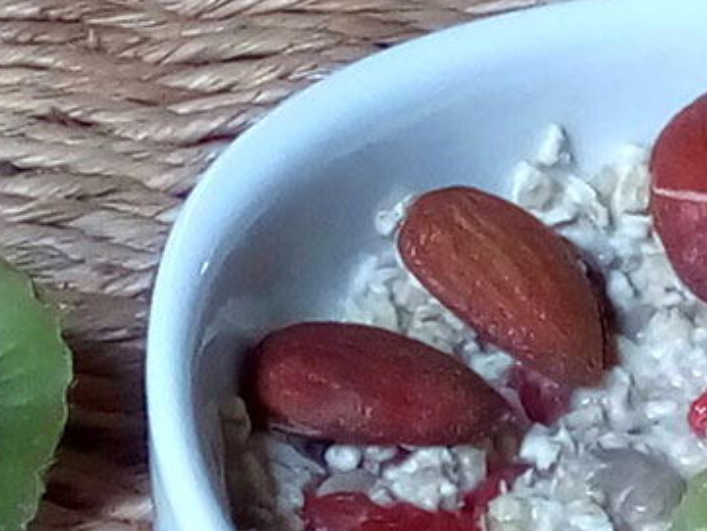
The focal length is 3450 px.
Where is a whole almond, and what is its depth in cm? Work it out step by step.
Position in the image: (367, 388)
Edge pixels: (247, 369), (506, 410)
Apparent size = √((506 − 247)² + (410 − 369)²) = 262 px
True size ≈ 2.3 cm
Depth = focal length × true size ÷ apparent size = 3450 × 2.3 ÷ 262 = 30.3 cm
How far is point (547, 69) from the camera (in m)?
0.32
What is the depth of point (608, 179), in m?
0.33
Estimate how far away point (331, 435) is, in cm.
30.4
